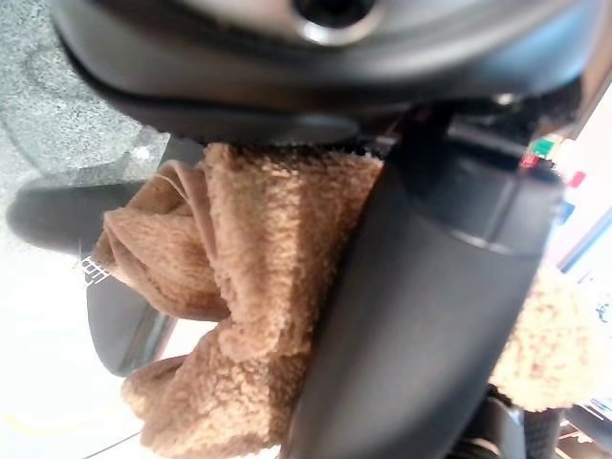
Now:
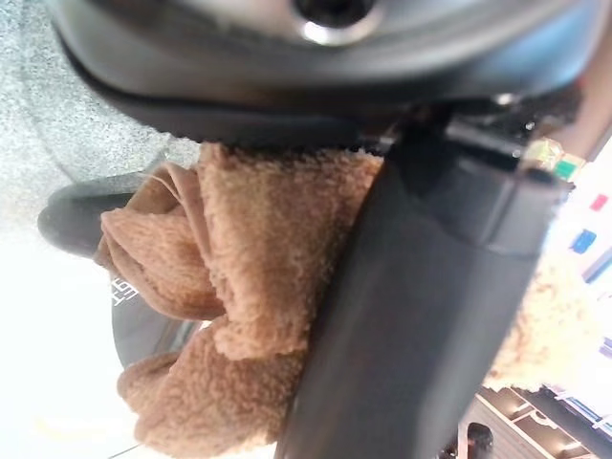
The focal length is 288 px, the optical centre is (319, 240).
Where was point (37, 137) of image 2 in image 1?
[1, 127]
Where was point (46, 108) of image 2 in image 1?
[9, 96]
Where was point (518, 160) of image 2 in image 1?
on the gripper
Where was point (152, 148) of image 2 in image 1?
[125, 138]
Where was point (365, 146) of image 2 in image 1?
on the gripper
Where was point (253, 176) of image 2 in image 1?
moved
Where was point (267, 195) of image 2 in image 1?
moved
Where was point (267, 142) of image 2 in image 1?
on the gripper
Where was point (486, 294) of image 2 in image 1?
moved
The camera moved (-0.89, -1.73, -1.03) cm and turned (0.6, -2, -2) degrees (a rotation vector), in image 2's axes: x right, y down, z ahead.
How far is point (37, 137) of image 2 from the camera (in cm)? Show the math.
Match in image 1: (1, 127)
Lens distortion: too large to triangulate
Depth ≈ 42.6 cm
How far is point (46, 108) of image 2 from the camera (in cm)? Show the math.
Match in image 1: (9, 96)
Lens distortion: too large to triangulate
Depth ≈ 42.0 cm
